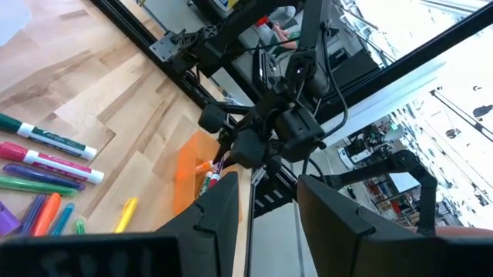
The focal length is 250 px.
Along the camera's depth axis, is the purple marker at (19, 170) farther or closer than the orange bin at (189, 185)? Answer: Closer
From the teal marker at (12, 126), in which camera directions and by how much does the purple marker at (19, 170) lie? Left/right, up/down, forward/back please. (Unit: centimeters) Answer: Right 2.6 cm, down 5.2 cm, back 1.9 cm
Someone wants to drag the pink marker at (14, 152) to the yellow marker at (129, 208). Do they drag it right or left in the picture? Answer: Right
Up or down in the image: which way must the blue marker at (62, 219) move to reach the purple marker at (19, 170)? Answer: Up
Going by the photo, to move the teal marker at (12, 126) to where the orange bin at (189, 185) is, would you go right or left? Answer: Right
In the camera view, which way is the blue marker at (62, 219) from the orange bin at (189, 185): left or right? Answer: Left
